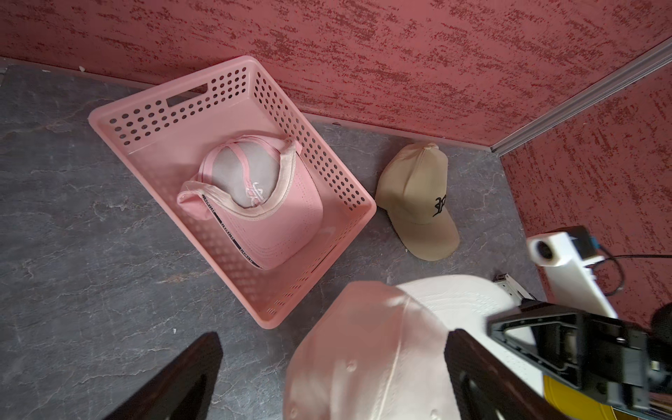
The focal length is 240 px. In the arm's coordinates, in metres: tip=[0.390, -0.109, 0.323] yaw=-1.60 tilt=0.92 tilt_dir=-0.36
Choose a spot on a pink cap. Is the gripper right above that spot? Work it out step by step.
Pink cap: at (276, 218)
Going straight down, the gripper lands at: (262, 322)
Offset right in the image ≈ 0.016 m
Offset up in the image ≈ 0.148 m
Image right, in the arm's axes = (cos(yaw), sin(yaw)) = (cos(-1.60), sin(-1.60)) = (-0.029, -1.000)
Image up, in the arm's axes = (-sin(yaw), cos(yaw)) = (1.000, -0.029)
Move = offset right · image right + offset up · image up = 0.016 · (-0.029, -1.000) + 0.148 · (1.000, -0.029) = (0.148, -0.020) m
New position = tip + move = (0.390, -0.109) + (0.148, -0.020) = (0.538, -0.129) m
Length of the move = √(0.148² + (-0.020)²) = 0.149 m
Lined up (within 0.02 m)? 0.149 ≥ 0.02, so no
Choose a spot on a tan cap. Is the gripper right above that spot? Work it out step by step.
Tan cap: at (418, 196)
Going straight down, the gripper lands at: (262, 322)
Offset right in the image ≈ 0.287 m
Offset up in the image ≈ 0.211 m
Image right, in the arm's axes = (cos(yaw), sin(yaw)) = (cos(-1.60), sin(-1.60)) = (-0.029, -1.000)
Image up, in the arm's axes = (-sin(yaw), cos(yaw)) = (1.000, -0.029)
Move = offset right · image right + offset up · image up = 0.287 · (-0.029, -1.000) + 0.211 · (1.000, -0.029) = (0.203, -0.293) m
New position = tip + move = (0.390, -0.109) + (0.203, -0.293) = (0.593, -0.402) m
Length of the move = √(0.203² + (-0.293)²) = 0.356 m
Lined up (within 0.02 m)? 0.356 ≥ 0.02, so no
